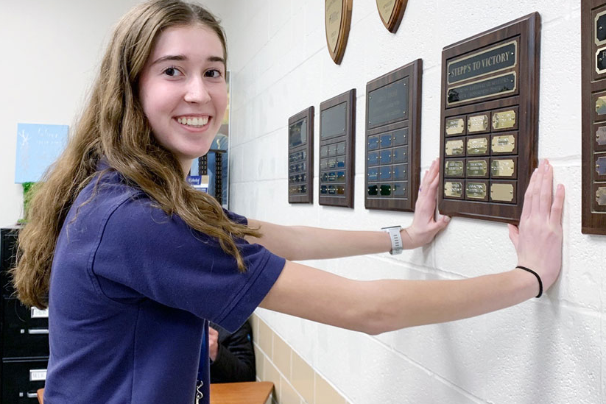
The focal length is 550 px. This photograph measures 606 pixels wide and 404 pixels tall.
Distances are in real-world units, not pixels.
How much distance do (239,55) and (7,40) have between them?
4.76 ft

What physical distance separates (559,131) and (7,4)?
3.49 m

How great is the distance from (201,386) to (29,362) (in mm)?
2197

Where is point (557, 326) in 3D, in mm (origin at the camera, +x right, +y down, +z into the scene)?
(385, 188, 835)

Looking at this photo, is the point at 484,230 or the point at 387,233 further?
the point at 387,233

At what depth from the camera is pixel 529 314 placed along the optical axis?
2.93ft

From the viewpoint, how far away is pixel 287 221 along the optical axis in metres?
2.15

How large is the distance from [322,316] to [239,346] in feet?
6.53

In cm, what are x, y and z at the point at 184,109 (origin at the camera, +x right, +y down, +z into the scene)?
(-22, -17, 103)

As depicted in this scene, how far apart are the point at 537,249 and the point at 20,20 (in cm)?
347

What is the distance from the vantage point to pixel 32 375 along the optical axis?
117 inches

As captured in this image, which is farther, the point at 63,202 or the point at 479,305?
the point at 63,202

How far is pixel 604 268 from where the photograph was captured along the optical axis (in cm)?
76

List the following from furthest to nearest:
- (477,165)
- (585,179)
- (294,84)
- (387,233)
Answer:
1. (294,84)
2. (387,233)
3. (477,165)
4. (585,179)

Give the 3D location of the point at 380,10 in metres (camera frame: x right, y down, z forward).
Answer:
(0.19, -0.46, 1.32)

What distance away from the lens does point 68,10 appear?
11.3 feet

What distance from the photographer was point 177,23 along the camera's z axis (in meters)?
1.01

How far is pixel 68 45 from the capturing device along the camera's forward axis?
11.3ft

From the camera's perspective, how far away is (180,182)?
924 mm

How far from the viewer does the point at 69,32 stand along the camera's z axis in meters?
3.46

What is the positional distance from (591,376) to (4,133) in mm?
3456

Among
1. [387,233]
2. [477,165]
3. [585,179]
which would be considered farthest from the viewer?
[387,233]

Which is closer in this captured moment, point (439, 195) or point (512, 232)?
point (512, 232)
